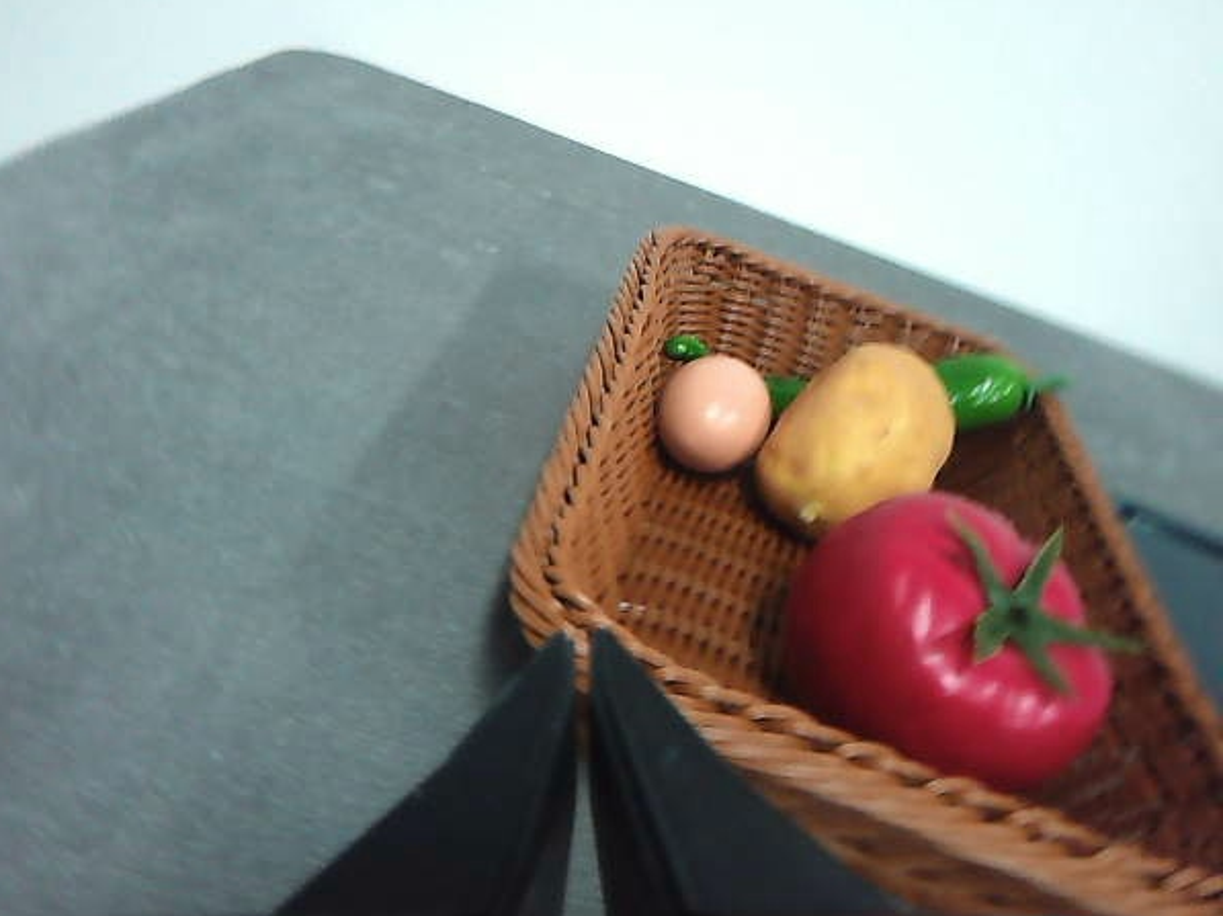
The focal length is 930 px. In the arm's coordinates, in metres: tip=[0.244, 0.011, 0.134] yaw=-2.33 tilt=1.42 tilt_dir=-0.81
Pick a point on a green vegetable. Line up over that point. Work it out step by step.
Green vegetable: pixel (988, 386)
Where the gripper would land: below the picture
Offset right in the picture ≈ 0.194 m
Offset up in the picture ≈ 0.265 m
Picture right, in the arm's axes = (cos(yaw), sin(yaw)) = (cos(-2.33), sin(-2.33)) = (-0.688, -0.725)
Picture up, in the arm's axes = (-sin(yaw), cos(yaw)) = (0.725, -0.688)
Move = offset right × picture right + offset up × picture up = 0.194 × (-0.688, -0.725) + 0.265 × (0.725, -0.688) = (0.059, -0.323) m
Goal = tip + move = (0.244, 0.011) + (0.059, -0.323) = (0.303, -0.312) m
Distance to move = √(0.059² + (-0.323)²) = 0.328 m
Lined up already (within 0.02 m)? 0.328 ≥ 0.02, so no
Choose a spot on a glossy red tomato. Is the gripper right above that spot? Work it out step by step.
Glossy red tomato: pixel (945, 632)
Where the gripper would land: below the picture
Offset right in the picture ≈ 0.108 m
Offset up in the picture ≈ 0.086 m
Picture right, in the arm's axes = (cos(yaw), sin(yaw)) = (cos(-2.33), sin(-2.33)) = (-0.688, -0.725)
Picture up, in the arm's axes = (-sin(yaw), cos(yaw)) = (0.725, -0.688)
Move = offset right × picture right + offset up × picture up = 0.108 × (-0.688, -0.725) + 0.086 × (0.725, -0.688) = (-0.012, -0.137) m
Goal = tip + move = (0.244, 0.011) + (-0.012, -0.137) = (0.232, -0.126) m
Distance to move = √((-0.012)² + (-0.137)²) = 0.138 m
Lined up (within 0.02 m)? 0.138 ≥ 0.02, so no
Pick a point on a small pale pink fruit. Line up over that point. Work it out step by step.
Small pale pink fruit: pixel (713, 410)
Where the gripper would land: below the picture
Offset right in the picture ≈ 0.070 m
Offset up in the picture ≈ 0.210 m
Picture right, in the arm's axes = (cos(yaw), sin(yaw)) = (cos(-2.33), sin(-2.33)) = (-0.688, -0.725)
Picture up, in the arm's axes = (-sin(yaw), cos(yaw)) = (0.725, -0.688)
Move = offset right × picture right + offset up × picture up = 0.070 × (-0.688, -0.725) + 0.210 × (0.725, -0.688) = (0.104, -0.195) m
Goal = tip + move = (0.244, 0.011) + (0.104, -0.195) = (0.348, -0.184) m
Distance to move = √(0.104² + (-0.195)²) = 0.221 m
Lined up already (within 0.02 m)? 0.221 ≥ 0.02, so no
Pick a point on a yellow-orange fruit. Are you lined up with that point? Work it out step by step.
Yellow-orange fruit: pixel (859, 437)
Where the gripper would land: below the picture
Offset right in the picture ≈ 0.112 m
Offset up in the picture ≈ 0.185 m
Picture right, in the arm's axes = (cos(yaw), sin(yaw)) = (cos(-2.33), sin(-2.33)) = (-0.688, -0.725)
Picture up, in the arm's axes = (-sin(yaw), cos(yaw)) = (0.725, -0.688)
Move = offset right × picture right + offset up × picture up = 0.112 × (-0.688, -0.725) + 0.185 × (0.725, -0.688) = (0.057, -0.208) m
Goal = tip + move = (0.244, 0.011) + (0.057, -0.208) = (0.301, -0.197) m
Distance to move = √(0.057² + (-0.208)²) = 0.216 m
Lined up (within 0.02 m)? 0.216 ≥ 0.02, so no
